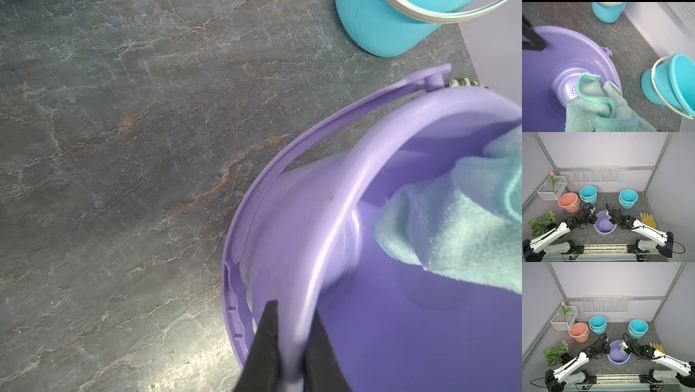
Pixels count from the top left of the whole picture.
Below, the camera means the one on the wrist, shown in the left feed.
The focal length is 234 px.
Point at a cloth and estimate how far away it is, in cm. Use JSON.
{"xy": [488, 228], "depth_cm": 10.7}
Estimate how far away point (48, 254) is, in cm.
20.9
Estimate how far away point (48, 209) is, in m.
0.215
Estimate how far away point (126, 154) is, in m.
0.246
